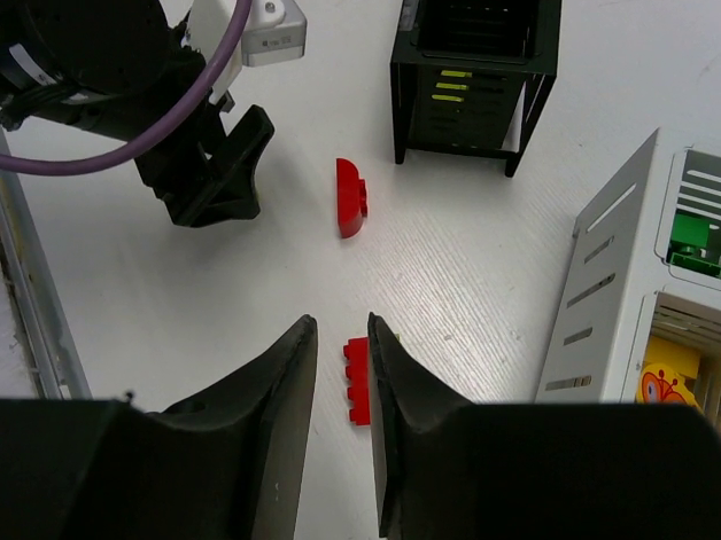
camera-to-green brick at (694, 235) distance: 29.4 cm
depth difference (the spot at pixel (460, 153) farther than the white bin at (613, 281)): 15.8 cm
the spot at pixel (336, 452) range from camera: 34.7 cm
the spot at pixel (382, 71) camera range: 45.5 cm
the spot at pixel (124, 119) depth: 26.1 cm
the spot at pixel (689, 227) distance to camera: 29.6 cm
